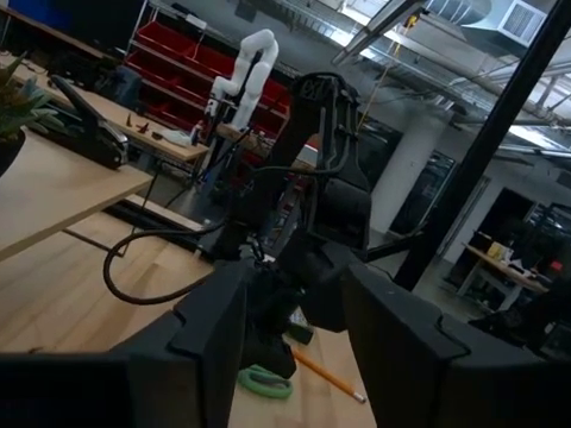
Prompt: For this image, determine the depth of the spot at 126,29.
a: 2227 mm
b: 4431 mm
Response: b

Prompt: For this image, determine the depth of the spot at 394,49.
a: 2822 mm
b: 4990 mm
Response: b

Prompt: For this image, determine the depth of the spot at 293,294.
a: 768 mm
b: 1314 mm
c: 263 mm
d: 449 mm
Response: d

